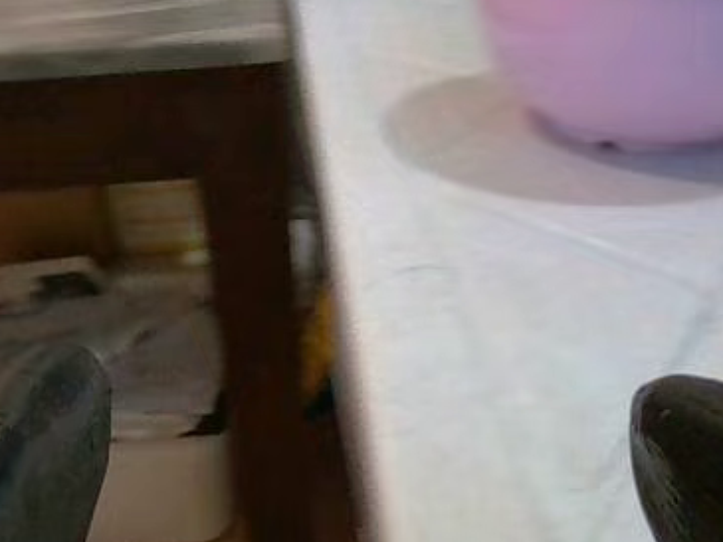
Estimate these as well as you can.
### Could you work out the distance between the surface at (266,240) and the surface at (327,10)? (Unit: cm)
14.7 centimeters

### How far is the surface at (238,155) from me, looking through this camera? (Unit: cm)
48.9 centimeters

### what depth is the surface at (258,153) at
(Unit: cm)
49.0 centimeters

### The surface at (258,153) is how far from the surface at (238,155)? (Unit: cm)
1.2 centimeters

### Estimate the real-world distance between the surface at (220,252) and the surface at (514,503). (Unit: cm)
40.8 centimeters

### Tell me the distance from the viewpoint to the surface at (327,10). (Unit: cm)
47.0 centimeters

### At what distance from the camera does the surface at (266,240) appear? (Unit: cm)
53.2 centimeters

